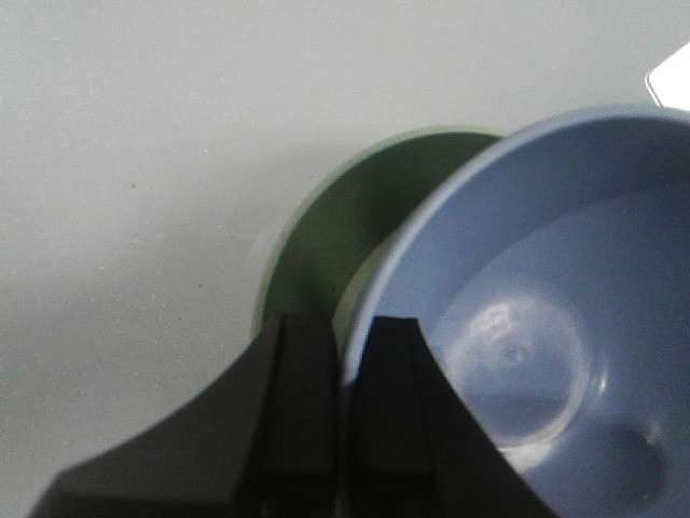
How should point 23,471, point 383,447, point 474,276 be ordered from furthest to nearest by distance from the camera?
1. point 23,471
2. point 474,276
3. point 383,447

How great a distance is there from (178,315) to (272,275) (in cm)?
5.6

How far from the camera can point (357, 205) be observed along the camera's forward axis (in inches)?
6.83

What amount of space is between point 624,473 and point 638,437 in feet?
0.038

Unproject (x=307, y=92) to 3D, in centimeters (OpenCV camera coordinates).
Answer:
(-1.5, -5.8, 21.4)

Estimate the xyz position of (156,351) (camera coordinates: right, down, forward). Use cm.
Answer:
(-7.0, 4.3, 19.7)

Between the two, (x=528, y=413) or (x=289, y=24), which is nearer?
(x=528, y=413)

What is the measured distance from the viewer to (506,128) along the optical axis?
9.23 inches

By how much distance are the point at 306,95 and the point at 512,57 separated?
0.312 feet

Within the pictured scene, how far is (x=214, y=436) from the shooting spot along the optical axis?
7.1cm

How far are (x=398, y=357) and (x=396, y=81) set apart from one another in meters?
0.151

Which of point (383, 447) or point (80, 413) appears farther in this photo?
point (80, 413)

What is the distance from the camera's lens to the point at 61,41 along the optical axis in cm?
19.5

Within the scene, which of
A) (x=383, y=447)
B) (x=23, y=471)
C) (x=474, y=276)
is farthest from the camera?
(x=23, y=471)

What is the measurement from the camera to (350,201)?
17.2cm

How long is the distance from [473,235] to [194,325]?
113 mm

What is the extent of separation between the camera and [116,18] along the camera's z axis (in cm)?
19.9

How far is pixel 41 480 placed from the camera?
18.7 centimetres

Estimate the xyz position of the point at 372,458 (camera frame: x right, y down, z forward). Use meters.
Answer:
(0.004, 0.031, 0.074)

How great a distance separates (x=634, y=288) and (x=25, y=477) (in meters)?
0.211

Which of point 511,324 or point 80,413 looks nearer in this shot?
point 511,324

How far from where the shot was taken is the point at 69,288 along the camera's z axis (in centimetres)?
19.1

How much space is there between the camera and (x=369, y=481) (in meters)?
0.073
